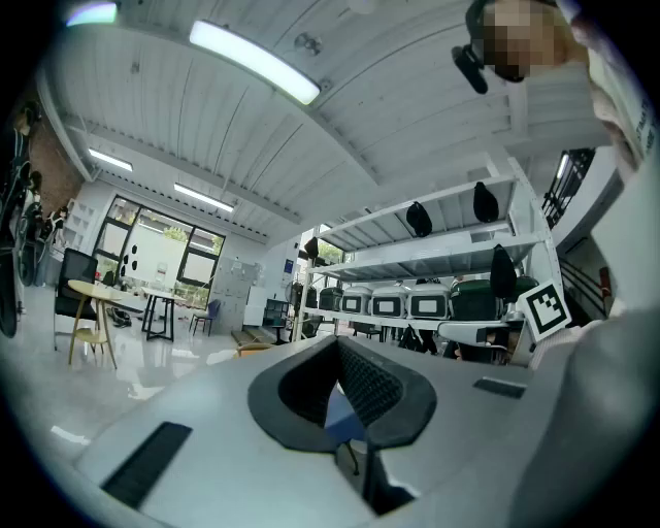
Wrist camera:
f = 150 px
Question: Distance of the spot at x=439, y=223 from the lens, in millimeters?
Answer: about 1233mm

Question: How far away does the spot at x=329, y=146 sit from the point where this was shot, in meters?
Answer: about 1.684m

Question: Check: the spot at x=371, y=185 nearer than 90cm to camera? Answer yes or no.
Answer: no

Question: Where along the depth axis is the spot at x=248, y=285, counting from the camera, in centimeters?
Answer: about 372.2cm

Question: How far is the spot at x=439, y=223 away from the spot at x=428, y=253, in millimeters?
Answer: about 595mm

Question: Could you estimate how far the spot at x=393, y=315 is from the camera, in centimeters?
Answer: about 106.6cm

